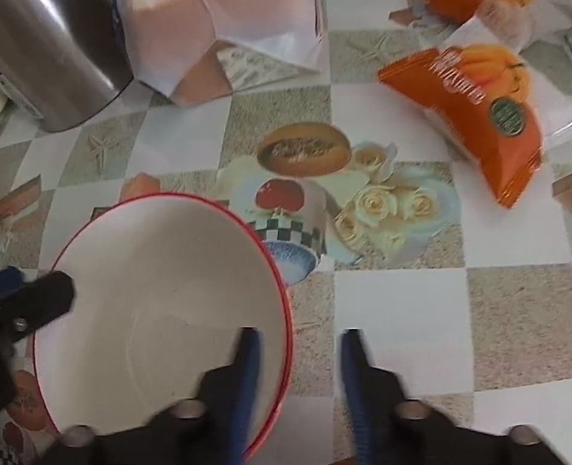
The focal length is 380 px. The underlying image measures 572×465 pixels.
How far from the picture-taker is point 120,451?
0.215ft

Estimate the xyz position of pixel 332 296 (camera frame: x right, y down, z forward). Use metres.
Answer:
(0.022, 0.031, 0.178)

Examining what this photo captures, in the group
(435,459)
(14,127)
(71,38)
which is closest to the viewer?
(435,459)

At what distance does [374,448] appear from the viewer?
0.229ft

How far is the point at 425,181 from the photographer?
0.192 meters

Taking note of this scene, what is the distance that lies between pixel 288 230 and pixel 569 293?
15.6 centimetres

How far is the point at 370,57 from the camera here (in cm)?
23.3

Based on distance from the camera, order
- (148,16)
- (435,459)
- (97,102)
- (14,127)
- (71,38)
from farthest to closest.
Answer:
(14,127) → (97,102) → (71,38) → (148,16) → (435,459)

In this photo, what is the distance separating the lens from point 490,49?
0.166 meters

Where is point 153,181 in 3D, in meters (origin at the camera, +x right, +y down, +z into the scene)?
(-0.084, -0.032, 0.223)

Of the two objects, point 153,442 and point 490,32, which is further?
point 490,32

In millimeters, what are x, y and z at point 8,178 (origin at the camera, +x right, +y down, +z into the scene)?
(-248, -50, 264)

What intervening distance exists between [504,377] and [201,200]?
0.157 m

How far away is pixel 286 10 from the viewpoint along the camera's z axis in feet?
0.580

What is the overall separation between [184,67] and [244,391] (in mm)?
180

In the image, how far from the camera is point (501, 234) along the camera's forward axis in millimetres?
172

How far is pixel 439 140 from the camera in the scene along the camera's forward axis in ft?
0.653

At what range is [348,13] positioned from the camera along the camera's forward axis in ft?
0.843

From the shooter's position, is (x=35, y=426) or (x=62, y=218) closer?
(x=35, y=426)

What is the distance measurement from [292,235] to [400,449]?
13.4 centimetres

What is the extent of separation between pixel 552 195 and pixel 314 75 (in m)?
0.168

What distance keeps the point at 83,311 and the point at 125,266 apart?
2.9 cm

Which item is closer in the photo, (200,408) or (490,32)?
(200,408)
